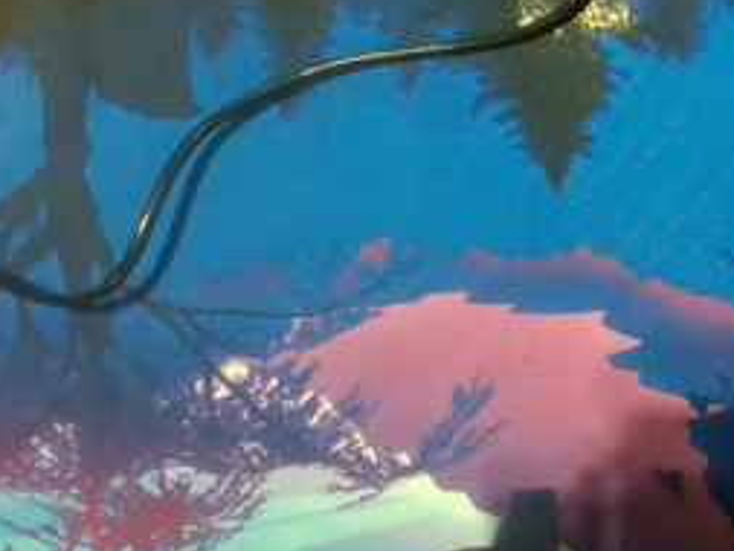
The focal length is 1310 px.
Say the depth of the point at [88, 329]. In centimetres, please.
Approximately 45.3 cm
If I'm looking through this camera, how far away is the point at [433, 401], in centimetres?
Approximately 43.5 cm
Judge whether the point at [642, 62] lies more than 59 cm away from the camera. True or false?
False
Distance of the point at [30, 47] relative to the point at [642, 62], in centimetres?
Approximately 19.8 cm
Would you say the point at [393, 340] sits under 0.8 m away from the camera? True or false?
True
